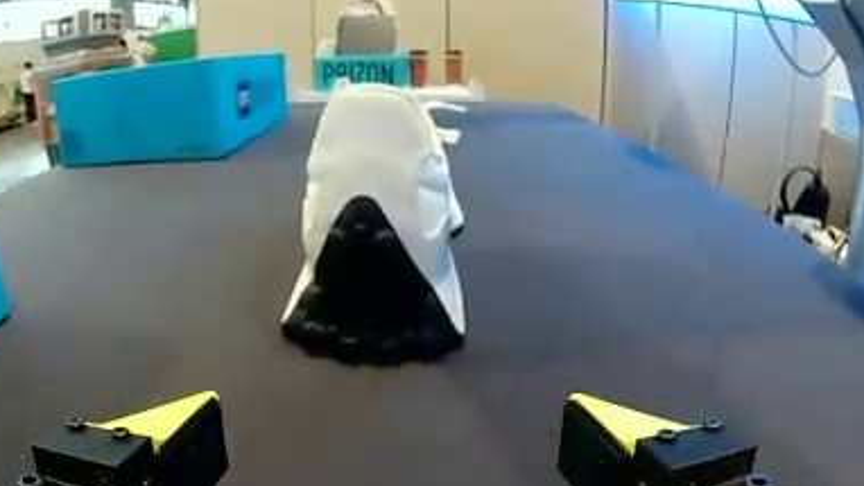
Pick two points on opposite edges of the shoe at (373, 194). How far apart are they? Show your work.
True size: about 12.5 cm
Edge pixels: (373, 84), (373, 362)
Size in pixels = 362 - 84 = 278 px
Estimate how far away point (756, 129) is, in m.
2.082
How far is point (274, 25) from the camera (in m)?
2.541
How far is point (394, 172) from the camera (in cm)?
19.5
